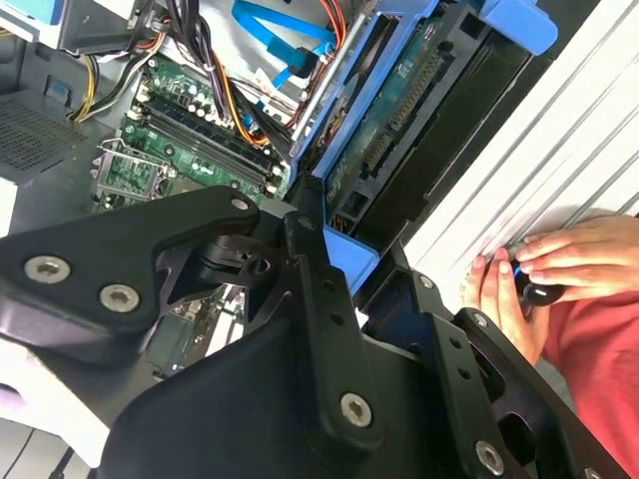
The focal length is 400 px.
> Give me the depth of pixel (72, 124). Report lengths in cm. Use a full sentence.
In camera coordinates, pixel (72, 124) has a depth of 37.8 cm.
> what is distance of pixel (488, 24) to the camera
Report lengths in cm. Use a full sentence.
Pixel (488, 24) has a depth from the camera of 9.8 cm.
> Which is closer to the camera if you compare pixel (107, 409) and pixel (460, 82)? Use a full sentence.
In this photo, of pixel (107, 409) and pixel (460, 82), the one closer to the camera is pixel (107, 409).
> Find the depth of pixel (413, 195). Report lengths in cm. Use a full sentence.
Relative to the camera, pixel (413, 195) sits at a depth of 12.3 cm.
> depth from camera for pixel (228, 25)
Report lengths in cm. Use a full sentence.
From the lens, pixel (228, 25) is about 36.9 cm away.
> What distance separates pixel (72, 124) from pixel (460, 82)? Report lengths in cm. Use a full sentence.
Between pixel (72, 124) and pixel (460, 82), the distance is 39.3 cm.
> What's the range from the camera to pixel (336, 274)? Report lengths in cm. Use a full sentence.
In camera coordinates, pixel (336, 274) has a depth of 9.5 cm.
